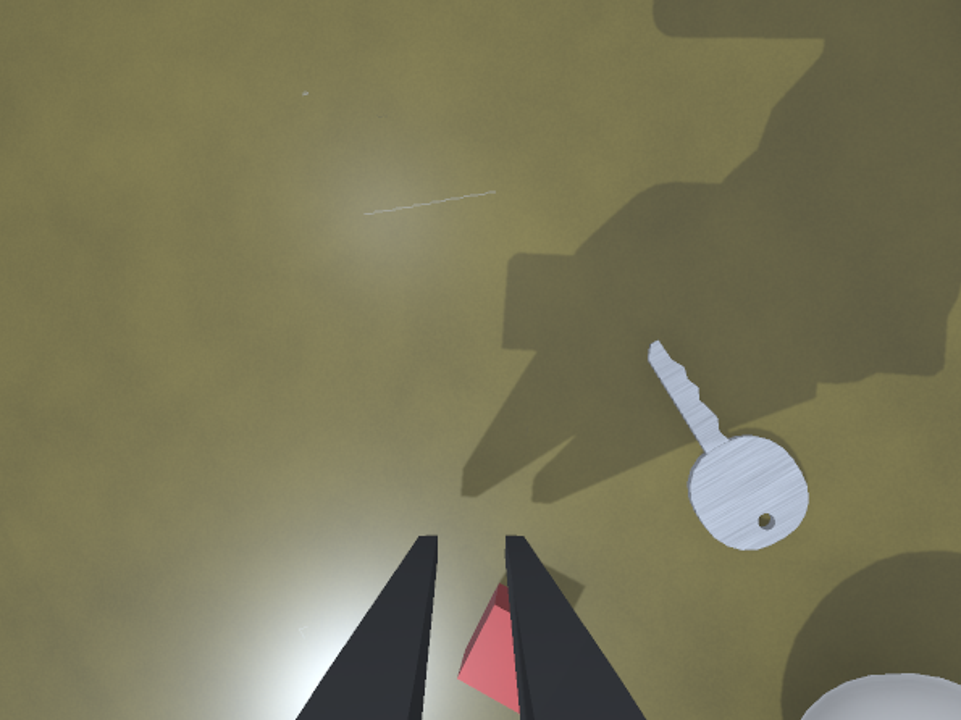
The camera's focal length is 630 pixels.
the block at (x=493, y=654) distance from lens:
0.146 m
the key at (x=734, y=472) distance from lens:
0.152 m
pixel (x=814, y=551) distance from lens:
0.153 m
pixel (x=748, y=297) distance from lens:
0.156 m
pixel (x=642, y=204) distance from lens:
0.159 m
